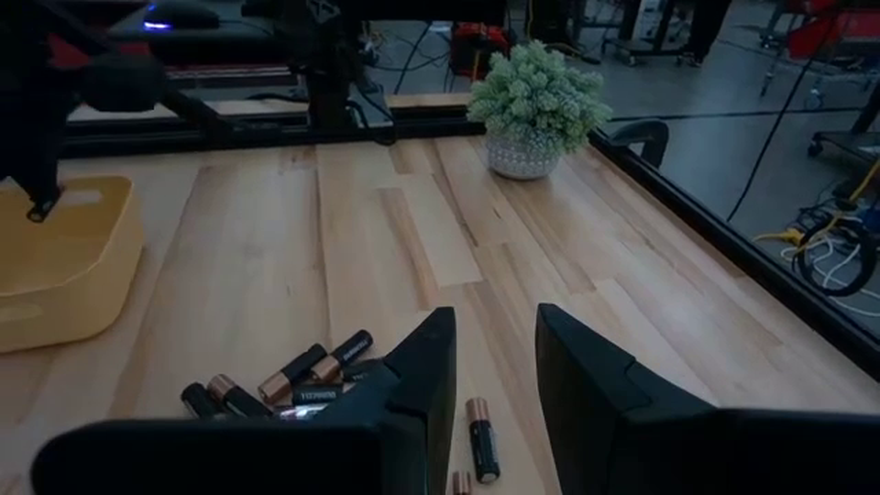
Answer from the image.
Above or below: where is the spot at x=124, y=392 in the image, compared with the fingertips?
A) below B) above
A)

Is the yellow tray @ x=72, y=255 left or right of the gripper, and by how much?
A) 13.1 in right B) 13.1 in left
B)

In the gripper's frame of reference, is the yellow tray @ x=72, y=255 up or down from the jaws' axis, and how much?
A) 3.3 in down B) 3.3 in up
A)

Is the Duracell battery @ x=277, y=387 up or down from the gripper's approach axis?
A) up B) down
B)

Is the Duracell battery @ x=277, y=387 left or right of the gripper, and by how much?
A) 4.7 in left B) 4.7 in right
A)

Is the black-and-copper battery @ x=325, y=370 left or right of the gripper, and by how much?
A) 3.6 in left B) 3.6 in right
A)

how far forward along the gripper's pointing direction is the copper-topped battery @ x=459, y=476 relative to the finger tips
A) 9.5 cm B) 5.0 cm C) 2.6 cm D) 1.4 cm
A)

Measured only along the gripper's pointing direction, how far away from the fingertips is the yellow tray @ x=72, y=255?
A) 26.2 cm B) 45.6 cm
A)

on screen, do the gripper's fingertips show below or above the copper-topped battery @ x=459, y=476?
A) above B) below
A)

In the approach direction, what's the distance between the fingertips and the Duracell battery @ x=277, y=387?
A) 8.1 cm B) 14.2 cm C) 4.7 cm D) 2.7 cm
B)

